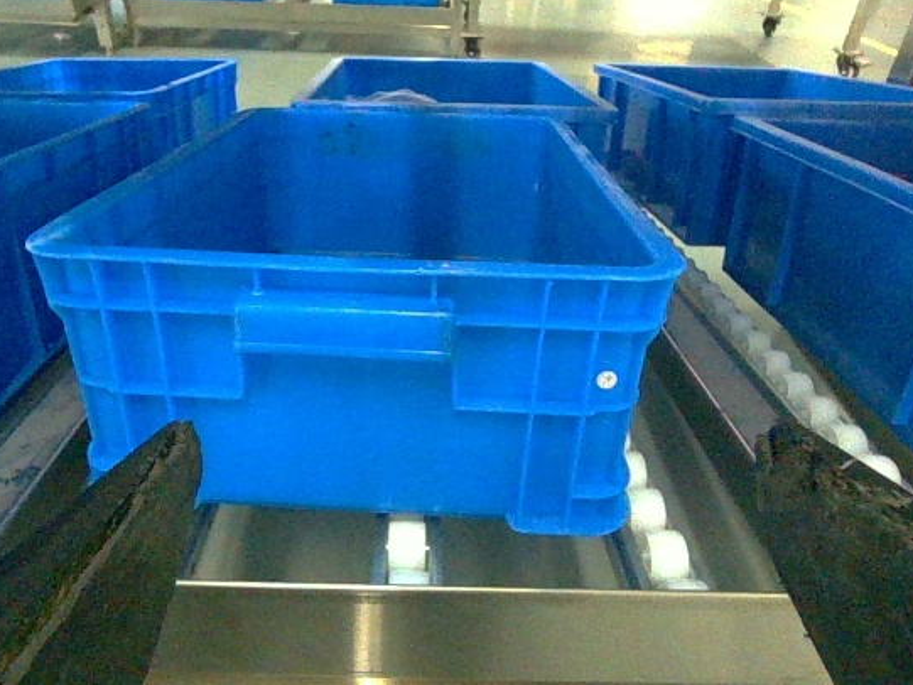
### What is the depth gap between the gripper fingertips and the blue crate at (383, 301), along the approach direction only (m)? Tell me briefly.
0.192 m along the approach axis.

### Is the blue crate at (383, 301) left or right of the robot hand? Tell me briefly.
Left, that's it.

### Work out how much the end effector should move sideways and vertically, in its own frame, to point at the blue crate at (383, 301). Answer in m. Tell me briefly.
Move 0.024 m left and 0.091 m down.

